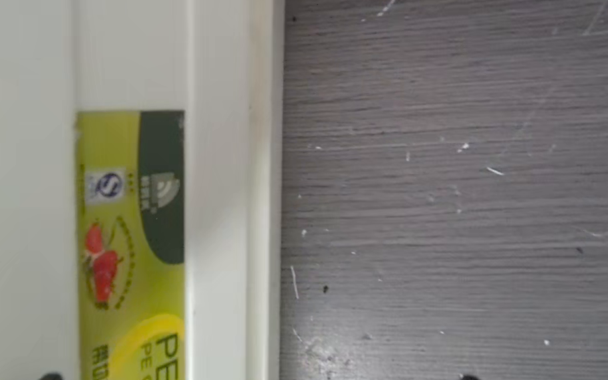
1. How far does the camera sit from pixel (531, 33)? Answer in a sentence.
From the viewpoint of this photo, pixel (531, 33) is 20.2 centimetres away.
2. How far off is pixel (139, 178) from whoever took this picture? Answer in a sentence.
From the viewpoint of this photo, pixel (139, 178) is 11.8 centimetres away.
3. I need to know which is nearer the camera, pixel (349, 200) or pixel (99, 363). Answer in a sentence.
Of pixel (99, 363) and pixel (349, 200), the one nearer the lens is pixel (99, 363).
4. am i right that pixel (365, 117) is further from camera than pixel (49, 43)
yes
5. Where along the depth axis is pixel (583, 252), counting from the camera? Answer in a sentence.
From the viewpoint of this photo, pixel (583, 252) is 21.8 centimetres away.
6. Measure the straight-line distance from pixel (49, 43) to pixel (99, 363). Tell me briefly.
Straight-line distance, pixel (49, 43) to pixel (99, 363): 7.6 centimetres.
